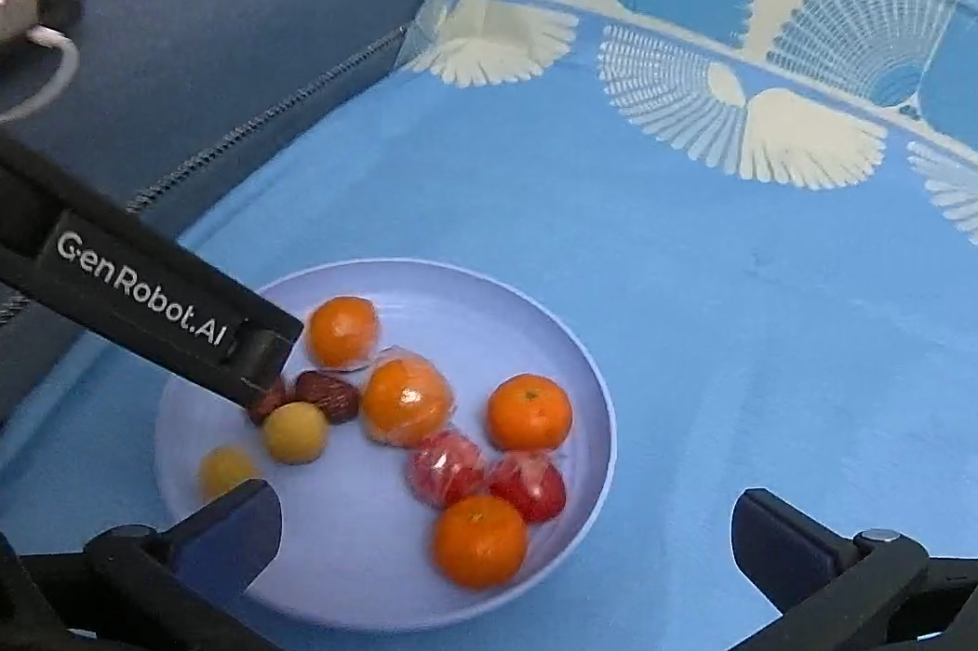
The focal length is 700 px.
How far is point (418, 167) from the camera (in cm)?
47.7
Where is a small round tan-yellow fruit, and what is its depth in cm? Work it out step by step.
Location: (298, 427)
Opposite edges: (295, 402), (295, 463)
Apparent span = 463 − 402 = 61 px
True span ≈ 2.7 cm
Depth = focal length × true span ÷ apparent span = 700 × 2.7 ÷ 61 = 31.0 cm
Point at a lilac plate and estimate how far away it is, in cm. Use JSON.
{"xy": [355, 565], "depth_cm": 26.5}
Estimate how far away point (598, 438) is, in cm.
30.2
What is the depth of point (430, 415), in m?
0.294
